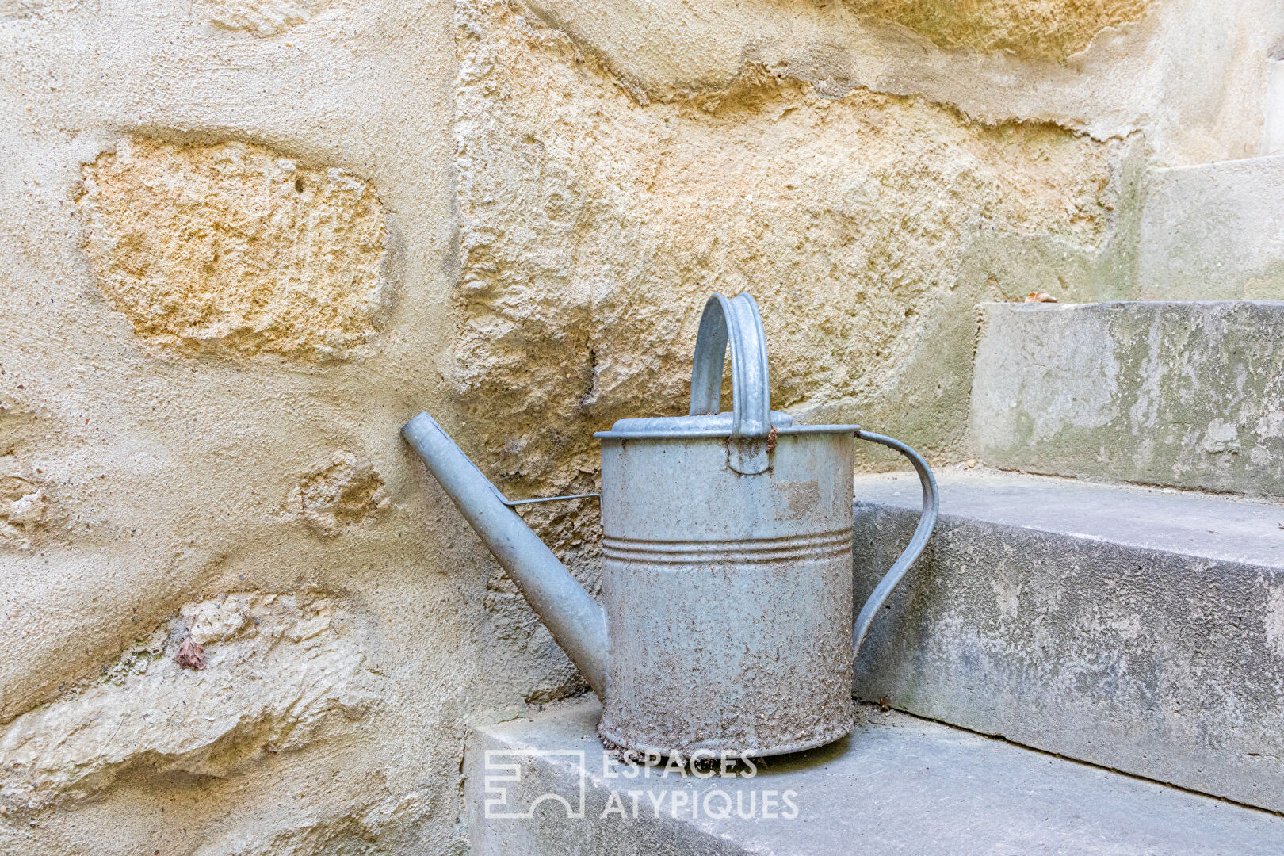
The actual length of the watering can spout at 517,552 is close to 29.7cm.
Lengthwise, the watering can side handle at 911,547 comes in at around 18.8cm.
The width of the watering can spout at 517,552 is 4.1cm.
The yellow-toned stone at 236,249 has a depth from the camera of 110.7cm.
